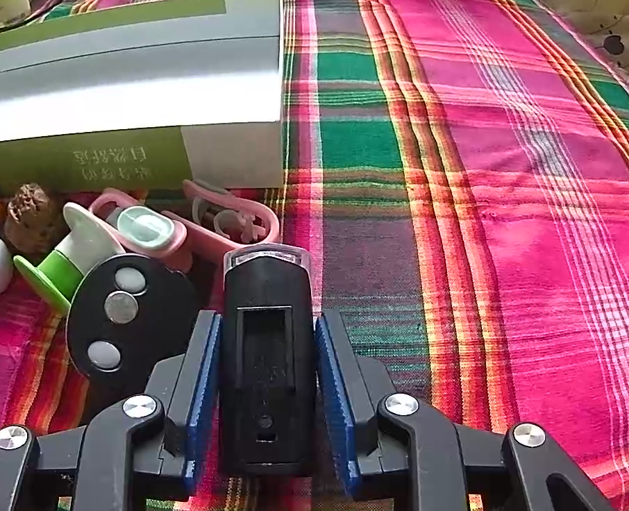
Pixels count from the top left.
Let me know the depth of the point at (482, 386). Reply in plain English.
Answer: The distance from the camera to the point at (482, 386) is 131 mm.
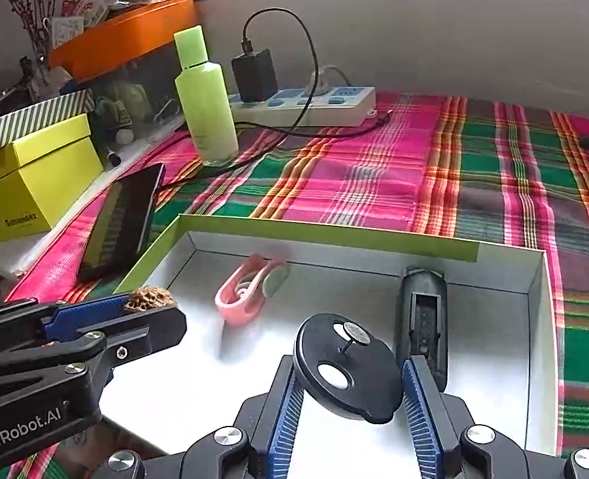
Let me know the depth of the point at (479, 94). Reply in plain English.
Answer: The distance from the camera to the point at (479, 94) is 468 mm.
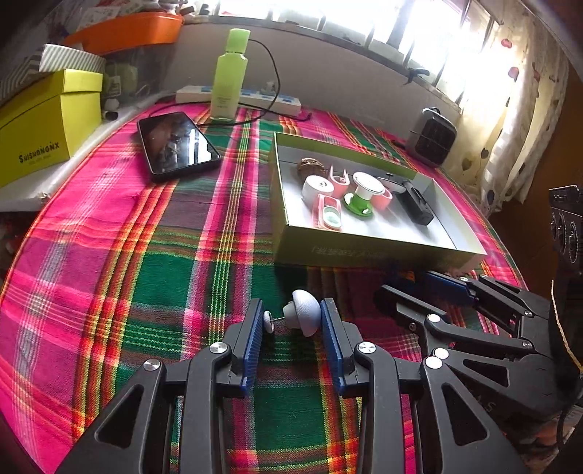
Let me know the depth of the point at (447, 170). Reply in plain English.
Answer: The distance from the camera to the point at (447, 170) is 660 mm.
